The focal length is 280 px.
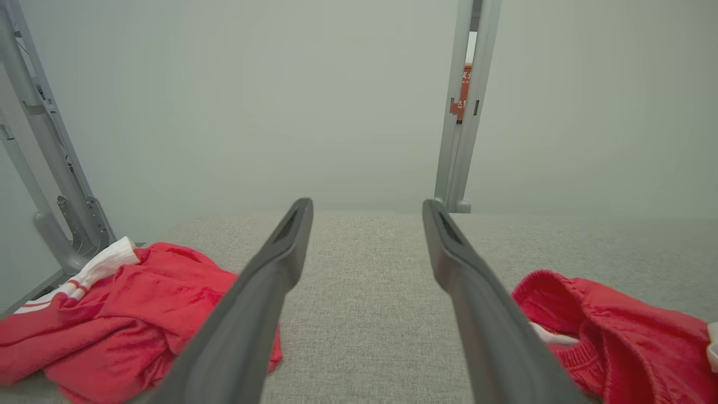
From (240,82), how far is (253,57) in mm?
66

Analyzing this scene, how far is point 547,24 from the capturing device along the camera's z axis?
547mm

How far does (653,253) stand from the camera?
0.332 metres

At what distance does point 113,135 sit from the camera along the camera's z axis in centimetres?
68.9

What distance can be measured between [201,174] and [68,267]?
0.451m

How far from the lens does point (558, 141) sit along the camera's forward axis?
2.122ft

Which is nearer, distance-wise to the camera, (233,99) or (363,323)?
(363,323)

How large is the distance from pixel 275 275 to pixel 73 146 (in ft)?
3.264

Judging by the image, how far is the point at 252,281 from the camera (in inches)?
2.67

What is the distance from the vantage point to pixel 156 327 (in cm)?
19.8

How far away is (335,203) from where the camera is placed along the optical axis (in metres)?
0.761

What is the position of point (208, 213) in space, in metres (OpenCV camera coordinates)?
(-0.437, 0.062, 0.786)

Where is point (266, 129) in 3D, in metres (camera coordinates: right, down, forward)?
(-0.229, -0.155, 0.676)

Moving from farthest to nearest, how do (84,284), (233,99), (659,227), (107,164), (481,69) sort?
(107,164) > (233,99) > (481,69) > (659,227) > (84,284)

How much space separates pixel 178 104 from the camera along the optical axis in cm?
65.1

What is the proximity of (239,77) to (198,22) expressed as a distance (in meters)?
0.132

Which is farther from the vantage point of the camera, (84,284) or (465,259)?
(84,284)

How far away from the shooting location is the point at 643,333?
0.618 ft

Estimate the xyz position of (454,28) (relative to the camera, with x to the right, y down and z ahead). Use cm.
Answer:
(20.0, -34.4, 56.8)

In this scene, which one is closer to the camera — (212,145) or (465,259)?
(465,259)

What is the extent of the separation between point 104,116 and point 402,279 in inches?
33.10

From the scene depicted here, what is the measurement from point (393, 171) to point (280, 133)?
0.301 metres

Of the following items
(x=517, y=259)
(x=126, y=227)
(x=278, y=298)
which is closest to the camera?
(x=278, y=298)
